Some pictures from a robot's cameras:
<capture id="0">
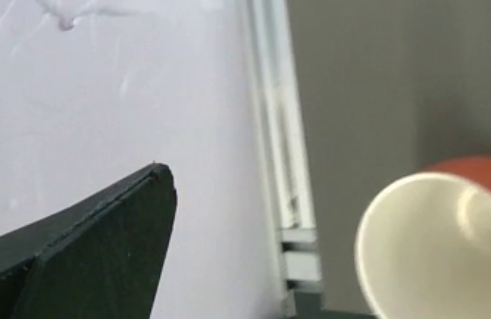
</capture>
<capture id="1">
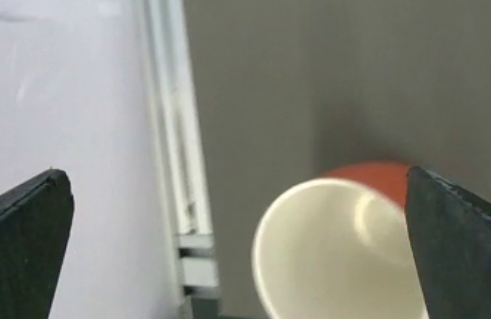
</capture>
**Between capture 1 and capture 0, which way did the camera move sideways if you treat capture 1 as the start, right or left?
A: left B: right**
A

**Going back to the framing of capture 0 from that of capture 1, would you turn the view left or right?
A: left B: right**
A

